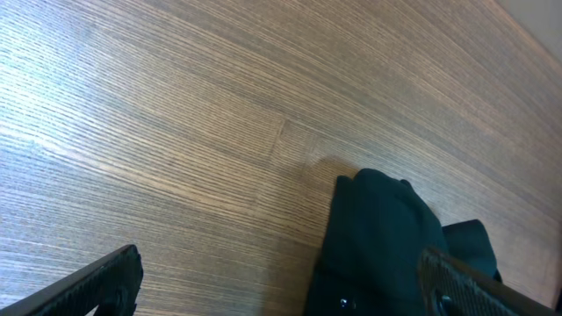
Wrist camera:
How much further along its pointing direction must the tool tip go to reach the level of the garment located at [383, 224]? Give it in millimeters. 125 mm.
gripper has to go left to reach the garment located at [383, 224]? No.
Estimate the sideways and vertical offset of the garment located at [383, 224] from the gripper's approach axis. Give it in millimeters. Right 88 mm, then down 87 mm.
